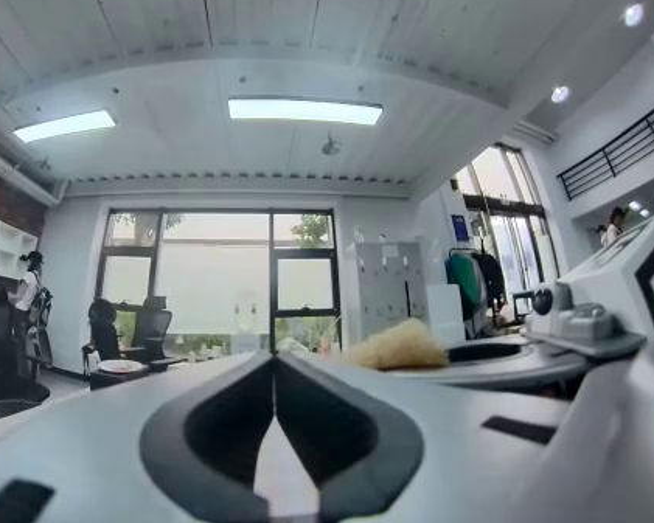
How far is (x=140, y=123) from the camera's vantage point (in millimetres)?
1599

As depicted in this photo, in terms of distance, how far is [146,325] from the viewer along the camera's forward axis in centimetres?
215.0

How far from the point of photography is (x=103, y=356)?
110.3cm

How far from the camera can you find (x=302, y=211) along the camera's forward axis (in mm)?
3443

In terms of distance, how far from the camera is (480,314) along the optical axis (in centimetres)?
304.5

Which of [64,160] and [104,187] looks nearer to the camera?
[64,160]

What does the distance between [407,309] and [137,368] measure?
2626mm

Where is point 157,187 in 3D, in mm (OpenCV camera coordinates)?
(-2264, -996, 2529)

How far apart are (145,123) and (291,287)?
2.650m

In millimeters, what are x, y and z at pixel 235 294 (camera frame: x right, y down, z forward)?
(-1014, 385, 2490)

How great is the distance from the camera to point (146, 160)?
2.169 meters

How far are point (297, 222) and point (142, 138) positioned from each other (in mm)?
2321

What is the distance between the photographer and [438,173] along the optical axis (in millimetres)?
3053

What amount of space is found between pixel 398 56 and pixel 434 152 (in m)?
1.603

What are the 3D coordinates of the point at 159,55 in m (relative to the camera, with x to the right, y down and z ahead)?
(-1.098, -1.449, 0.985)

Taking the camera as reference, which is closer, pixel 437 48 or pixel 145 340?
pixel 437 48

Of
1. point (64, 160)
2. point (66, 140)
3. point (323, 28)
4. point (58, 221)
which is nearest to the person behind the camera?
point (323, 28)

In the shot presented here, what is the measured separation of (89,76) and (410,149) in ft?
11.004

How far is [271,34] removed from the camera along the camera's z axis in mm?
1155

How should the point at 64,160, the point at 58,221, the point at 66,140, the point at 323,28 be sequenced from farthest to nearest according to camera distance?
the point at 58,221
the point at 64,160
the point at 66,140
the point at 323,28

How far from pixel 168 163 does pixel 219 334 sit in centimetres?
236.5

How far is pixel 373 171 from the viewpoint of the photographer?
10.534 ft

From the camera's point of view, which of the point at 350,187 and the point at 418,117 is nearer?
the point at 418,117
